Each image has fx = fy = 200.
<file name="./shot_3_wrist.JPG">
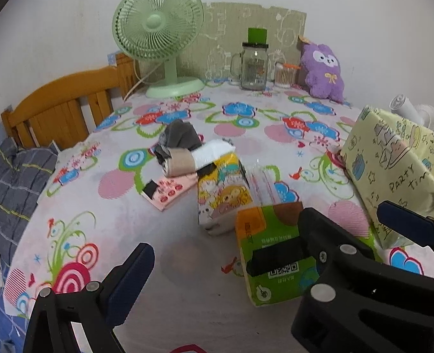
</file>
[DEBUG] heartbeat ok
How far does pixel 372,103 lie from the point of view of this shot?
0.613m
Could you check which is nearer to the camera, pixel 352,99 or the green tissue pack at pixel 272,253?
the green tissue pack at pixel 272,253
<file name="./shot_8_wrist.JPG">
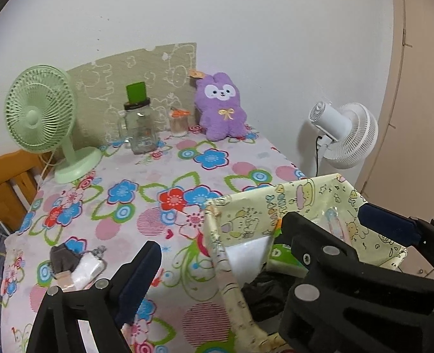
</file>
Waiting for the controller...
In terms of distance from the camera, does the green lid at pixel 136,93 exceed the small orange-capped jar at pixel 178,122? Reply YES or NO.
NO
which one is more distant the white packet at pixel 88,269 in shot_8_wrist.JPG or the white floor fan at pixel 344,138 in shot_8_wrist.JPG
the white floor fan
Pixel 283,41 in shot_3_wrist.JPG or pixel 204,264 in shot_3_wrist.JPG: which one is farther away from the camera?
pixel 283,41 in shot_3_wrist.JPG
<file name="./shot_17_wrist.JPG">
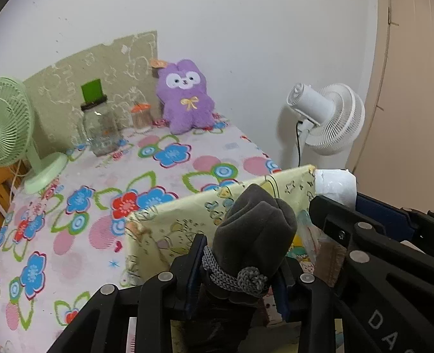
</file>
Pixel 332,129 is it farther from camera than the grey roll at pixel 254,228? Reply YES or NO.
YES
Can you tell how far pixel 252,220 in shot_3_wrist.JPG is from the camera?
0.135m
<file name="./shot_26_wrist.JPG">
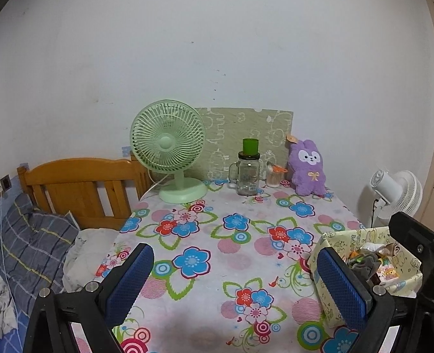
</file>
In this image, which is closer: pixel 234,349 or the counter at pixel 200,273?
pixel 234,349
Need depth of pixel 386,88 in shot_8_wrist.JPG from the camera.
0.719m
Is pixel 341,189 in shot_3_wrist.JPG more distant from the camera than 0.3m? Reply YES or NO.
NO
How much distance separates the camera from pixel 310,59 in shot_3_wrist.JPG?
0.479m
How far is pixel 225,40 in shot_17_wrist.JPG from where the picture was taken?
0.508m
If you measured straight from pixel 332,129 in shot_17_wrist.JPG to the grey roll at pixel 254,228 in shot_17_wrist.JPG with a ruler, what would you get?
0.628m
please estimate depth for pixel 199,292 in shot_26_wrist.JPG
0.316m
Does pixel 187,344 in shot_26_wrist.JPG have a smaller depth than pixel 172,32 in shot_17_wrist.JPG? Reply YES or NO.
YES
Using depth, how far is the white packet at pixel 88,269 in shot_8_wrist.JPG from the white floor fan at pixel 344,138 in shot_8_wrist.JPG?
0.824m
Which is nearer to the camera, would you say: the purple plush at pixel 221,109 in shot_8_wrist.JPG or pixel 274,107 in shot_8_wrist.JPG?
the purple plush at pixel 221,109 in shot_8_wrist.JPG
